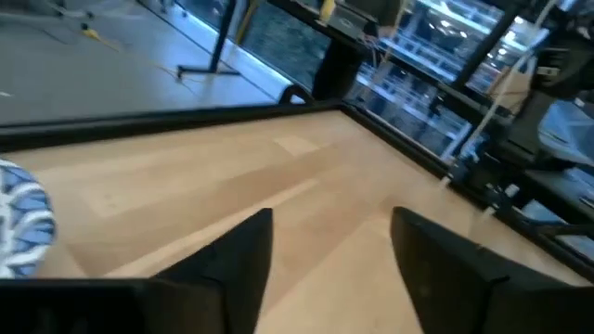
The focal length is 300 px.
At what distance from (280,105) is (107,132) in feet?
1.03

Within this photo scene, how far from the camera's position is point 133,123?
1.060 feet

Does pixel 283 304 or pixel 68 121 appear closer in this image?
pixel 283 304

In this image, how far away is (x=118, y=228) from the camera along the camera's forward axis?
23.3cm

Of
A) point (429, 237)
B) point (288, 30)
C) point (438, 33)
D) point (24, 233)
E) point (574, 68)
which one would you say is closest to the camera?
point (429, 237)

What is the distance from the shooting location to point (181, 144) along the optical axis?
1.166 feet

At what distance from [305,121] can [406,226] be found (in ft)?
1.72

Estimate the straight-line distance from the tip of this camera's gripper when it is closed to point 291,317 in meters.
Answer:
0.16

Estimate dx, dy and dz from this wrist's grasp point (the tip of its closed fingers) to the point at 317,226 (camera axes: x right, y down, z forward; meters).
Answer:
(0.011, 0.046, 0.234)

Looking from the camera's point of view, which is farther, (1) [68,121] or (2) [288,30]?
(2) [288,30]

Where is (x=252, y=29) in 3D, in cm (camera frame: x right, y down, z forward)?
(-54.9, -165.7, 351.6)

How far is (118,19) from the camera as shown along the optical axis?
2890 millimetres

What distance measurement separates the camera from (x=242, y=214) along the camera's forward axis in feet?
1.00

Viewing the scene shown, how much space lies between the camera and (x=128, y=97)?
6.402ft

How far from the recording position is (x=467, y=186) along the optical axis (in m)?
0.66

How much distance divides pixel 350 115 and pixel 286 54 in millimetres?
2976

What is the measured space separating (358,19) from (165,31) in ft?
7.78

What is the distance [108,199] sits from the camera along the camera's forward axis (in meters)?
0.25

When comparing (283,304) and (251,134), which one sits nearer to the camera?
(283,304)

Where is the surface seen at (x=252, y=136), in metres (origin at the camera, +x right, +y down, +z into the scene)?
(-0.069, -0.049, 0.446)

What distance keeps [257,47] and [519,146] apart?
11.340 ft

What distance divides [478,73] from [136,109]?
1878mm

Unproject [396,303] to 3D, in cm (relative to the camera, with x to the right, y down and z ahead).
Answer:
(9.7, 13.4, 30.0)

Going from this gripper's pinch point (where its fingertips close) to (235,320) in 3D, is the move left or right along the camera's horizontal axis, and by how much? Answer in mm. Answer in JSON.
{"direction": "left", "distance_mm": 24}

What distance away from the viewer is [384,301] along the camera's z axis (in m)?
0.30

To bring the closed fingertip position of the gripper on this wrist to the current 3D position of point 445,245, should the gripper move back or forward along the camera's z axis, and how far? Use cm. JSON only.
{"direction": "back", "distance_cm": 3.6}

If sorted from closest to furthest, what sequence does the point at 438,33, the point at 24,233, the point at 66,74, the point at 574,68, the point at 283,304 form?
the point at 24,233 → the point at 283,304 → the point at 574,68 → the point at 66,74 → the point at 438,33
